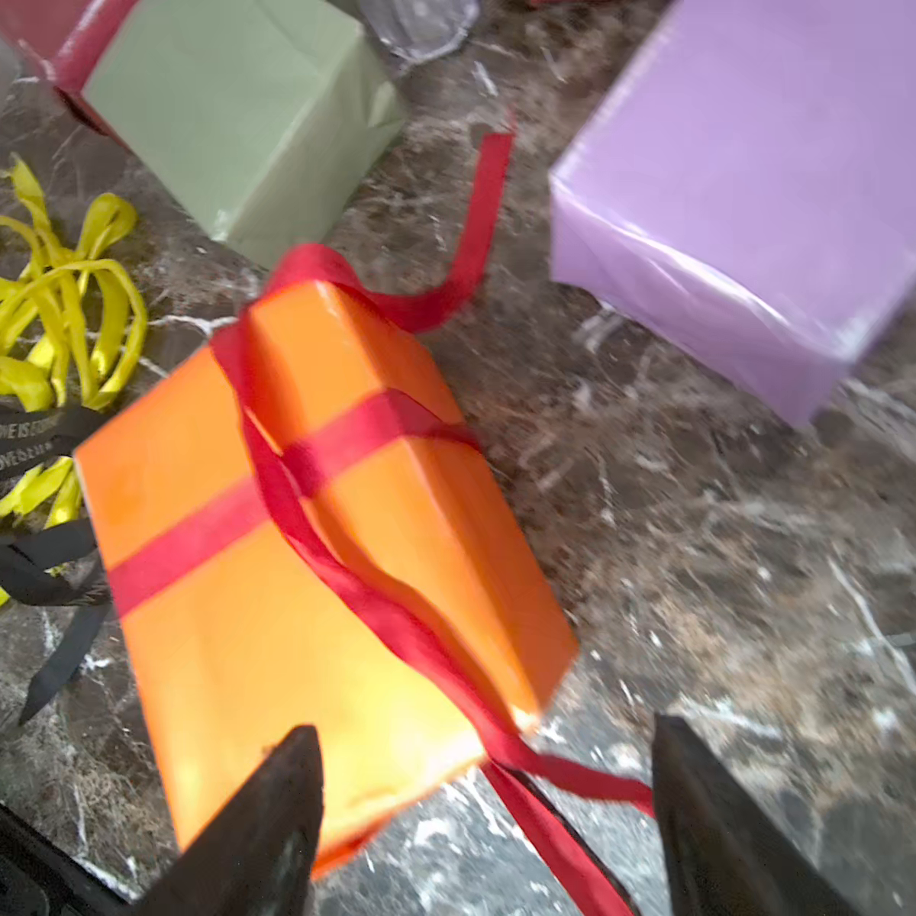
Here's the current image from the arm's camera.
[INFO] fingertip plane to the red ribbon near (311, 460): 4.0 inches.
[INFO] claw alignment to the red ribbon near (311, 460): Left by 2.5 inches; up by 0.1 inches.
